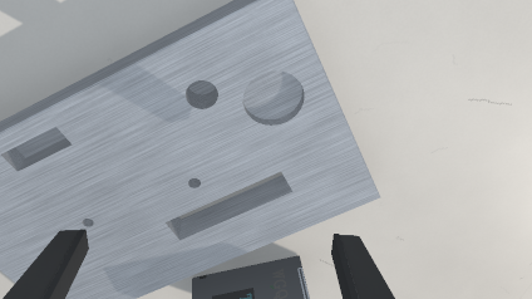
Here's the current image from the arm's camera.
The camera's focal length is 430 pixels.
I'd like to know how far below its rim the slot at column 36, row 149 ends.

0.3 inches

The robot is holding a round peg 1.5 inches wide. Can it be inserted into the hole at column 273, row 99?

nope

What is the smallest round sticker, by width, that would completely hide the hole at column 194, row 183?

0.2 inches

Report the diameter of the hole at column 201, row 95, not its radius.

0.4 inches

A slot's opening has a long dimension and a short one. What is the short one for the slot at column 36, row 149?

0.3 inches

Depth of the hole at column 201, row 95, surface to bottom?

0.4 inches

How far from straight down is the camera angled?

36°

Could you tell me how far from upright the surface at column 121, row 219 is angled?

90°

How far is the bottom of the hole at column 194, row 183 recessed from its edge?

0.2 inches

